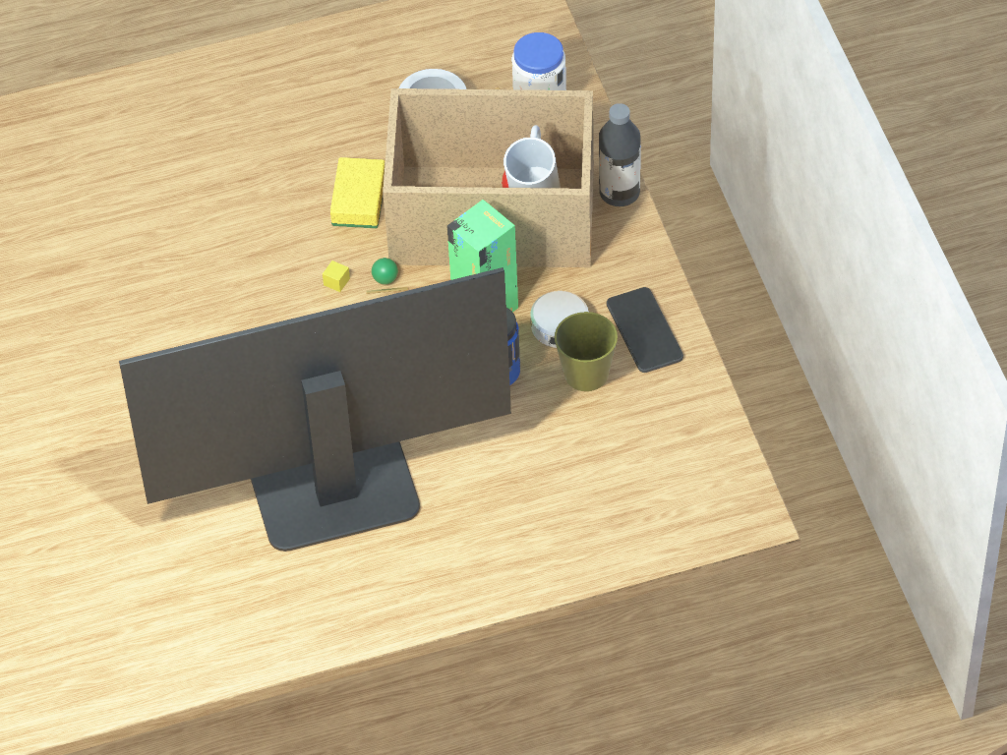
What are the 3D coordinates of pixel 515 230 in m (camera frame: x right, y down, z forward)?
(0.018, -0.216, 5.043)

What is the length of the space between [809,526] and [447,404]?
0.99 meters

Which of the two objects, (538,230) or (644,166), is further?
(644,166)

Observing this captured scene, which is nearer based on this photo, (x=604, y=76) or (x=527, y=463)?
(x=527, y=463)

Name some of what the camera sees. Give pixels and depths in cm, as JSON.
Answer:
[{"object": "sponge", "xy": [358, 193], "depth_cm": 516.1}, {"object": "cup", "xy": [585, 349], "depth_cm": 499.4}]

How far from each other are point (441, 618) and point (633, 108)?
162.3 centimetres

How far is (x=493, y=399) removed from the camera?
189.49 inches

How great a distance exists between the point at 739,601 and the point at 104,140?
1.25 meters

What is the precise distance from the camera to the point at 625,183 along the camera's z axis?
5132 millimetres

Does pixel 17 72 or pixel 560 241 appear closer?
pixel 560 241

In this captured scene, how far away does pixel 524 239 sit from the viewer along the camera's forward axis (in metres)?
5.06

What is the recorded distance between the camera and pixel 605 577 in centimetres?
478.1

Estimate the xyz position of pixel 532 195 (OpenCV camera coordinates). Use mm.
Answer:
(42, -264, 4976)

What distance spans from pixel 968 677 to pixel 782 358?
76.0 centimetres

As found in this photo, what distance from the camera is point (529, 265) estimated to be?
201.16 inches

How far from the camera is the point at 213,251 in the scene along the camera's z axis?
5.15 m

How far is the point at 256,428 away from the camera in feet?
15.45

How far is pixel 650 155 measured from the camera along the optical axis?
605.0cm
